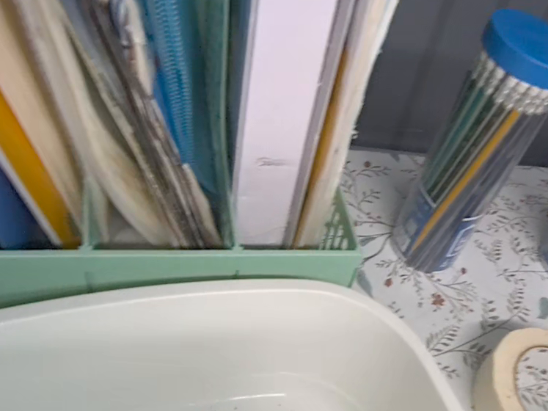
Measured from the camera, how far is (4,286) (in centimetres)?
29.4

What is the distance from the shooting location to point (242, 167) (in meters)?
0.327

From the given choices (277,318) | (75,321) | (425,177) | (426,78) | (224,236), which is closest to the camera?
(75,321)

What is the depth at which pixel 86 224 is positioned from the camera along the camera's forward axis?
0.985 ft

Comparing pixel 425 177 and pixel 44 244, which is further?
pixel 425 177

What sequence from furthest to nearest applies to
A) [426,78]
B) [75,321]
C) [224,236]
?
[426,78], [224,236], [75,321]

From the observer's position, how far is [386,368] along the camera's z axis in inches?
11.65

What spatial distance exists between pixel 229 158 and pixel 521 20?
0.714 ft

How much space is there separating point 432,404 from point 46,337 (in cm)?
20.5

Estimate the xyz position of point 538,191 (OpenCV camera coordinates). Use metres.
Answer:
(0.321, -0.018, 0.558)

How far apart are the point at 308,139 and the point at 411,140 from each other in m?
0.306

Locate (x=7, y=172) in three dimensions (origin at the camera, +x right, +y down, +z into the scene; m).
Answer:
(-0.141, -0.014, 0.308)

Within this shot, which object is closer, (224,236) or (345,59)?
(345,59)

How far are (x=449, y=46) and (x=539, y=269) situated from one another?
235mm

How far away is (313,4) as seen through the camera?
262mm

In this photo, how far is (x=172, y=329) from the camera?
28.8 cm

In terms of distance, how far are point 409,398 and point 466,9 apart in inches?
14.59

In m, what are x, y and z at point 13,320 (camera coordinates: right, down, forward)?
(-0.118, 0.052, 0.252)

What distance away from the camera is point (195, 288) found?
281 mm

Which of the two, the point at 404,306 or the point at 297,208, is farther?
the point at 404,306

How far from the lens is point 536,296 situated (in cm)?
43.8

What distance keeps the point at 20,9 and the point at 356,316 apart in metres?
0.216

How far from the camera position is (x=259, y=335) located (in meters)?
0.311
